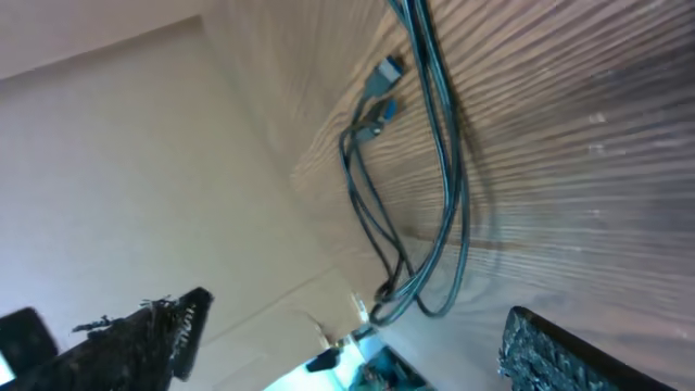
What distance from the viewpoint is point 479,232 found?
0.21m

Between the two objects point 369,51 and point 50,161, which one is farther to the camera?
point 50,161

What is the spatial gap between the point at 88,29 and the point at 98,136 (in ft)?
0.70

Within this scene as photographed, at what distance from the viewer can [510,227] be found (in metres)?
0.18

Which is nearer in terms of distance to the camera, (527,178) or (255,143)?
(527,178)

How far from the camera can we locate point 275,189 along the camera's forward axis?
801mm

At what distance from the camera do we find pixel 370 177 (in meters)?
0.32

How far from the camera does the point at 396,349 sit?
0.68 m

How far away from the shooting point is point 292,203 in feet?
2.65

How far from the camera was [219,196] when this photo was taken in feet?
2.54

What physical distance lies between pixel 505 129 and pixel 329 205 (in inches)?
16.28

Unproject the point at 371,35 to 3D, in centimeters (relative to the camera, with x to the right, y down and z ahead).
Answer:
(1.6, -9.1, 20.1)

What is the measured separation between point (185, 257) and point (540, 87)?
0.76m

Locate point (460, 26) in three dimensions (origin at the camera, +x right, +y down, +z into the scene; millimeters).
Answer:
(47, -68, 142)

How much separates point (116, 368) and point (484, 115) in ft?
0.51

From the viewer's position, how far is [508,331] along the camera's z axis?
92 mm

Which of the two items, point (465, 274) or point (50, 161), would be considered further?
point (50, 161)

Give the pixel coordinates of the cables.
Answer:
[453,173]
